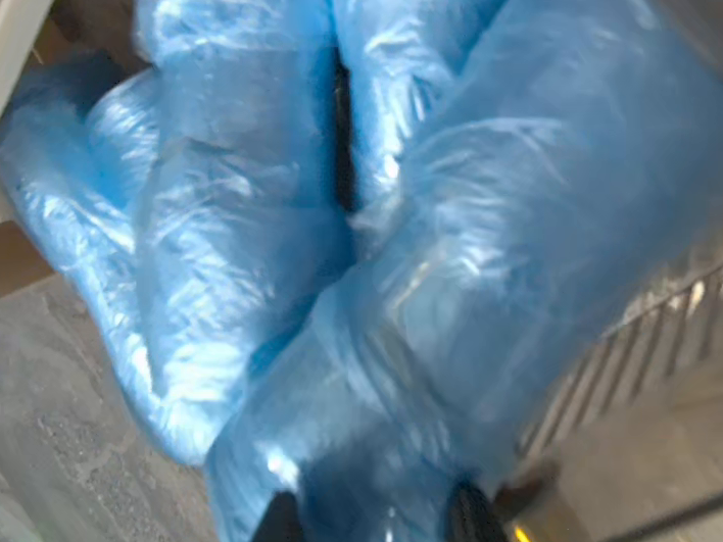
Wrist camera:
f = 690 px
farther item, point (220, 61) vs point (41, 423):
Point (41, 423)
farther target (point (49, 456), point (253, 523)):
Point (49, 456)
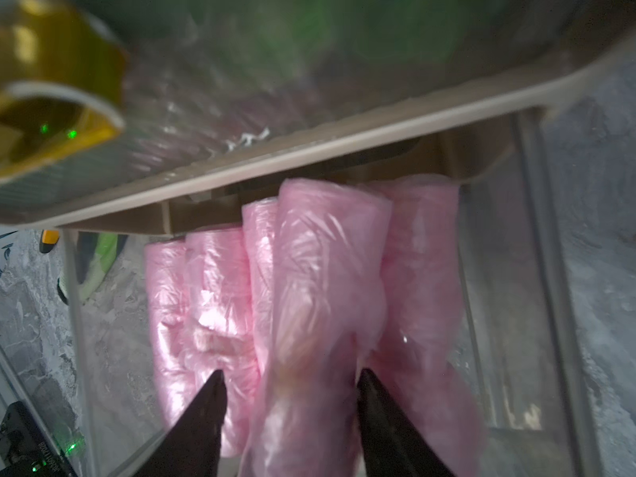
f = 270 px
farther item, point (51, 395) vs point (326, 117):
Point (51, 395)
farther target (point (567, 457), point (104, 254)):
Point (104, 254)
